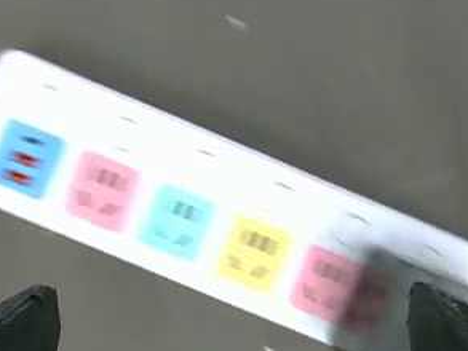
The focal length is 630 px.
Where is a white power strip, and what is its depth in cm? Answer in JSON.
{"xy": [64, 153], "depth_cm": 31.7}
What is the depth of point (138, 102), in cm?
31.6
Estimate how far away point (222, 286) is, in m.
0.32
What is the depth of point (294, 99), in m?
0.35
